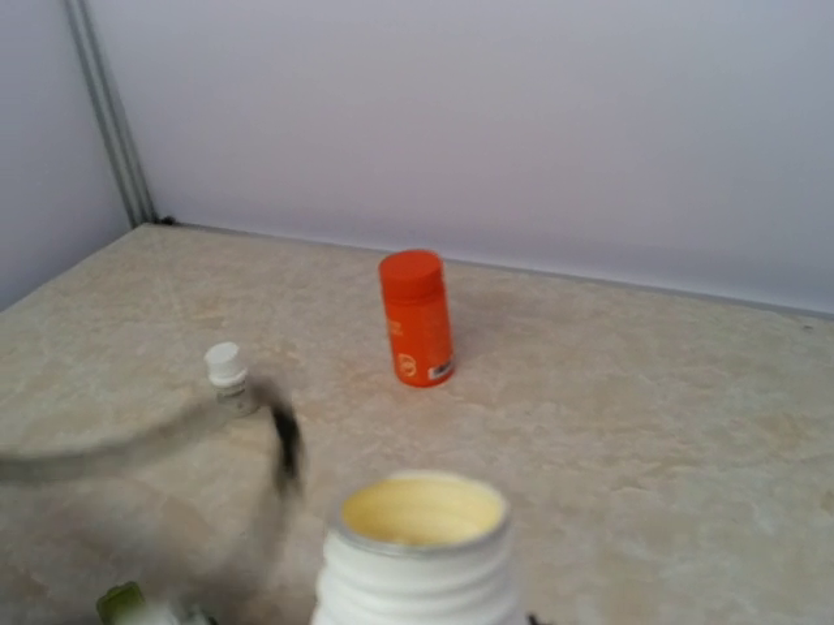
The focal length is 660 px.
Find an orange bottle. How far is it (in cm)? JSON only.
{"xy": [412, 272], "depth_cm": 51.2}
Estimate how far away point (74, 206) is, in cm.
93.3
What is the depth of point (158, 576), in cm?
41.8
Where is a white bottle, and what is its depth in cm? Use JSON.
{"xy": [430, 580], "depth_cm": 7.1}
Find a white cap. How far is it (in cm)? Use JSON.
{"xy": [227, 371], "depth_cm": 53.2}
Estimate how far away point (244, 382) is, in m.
0.545
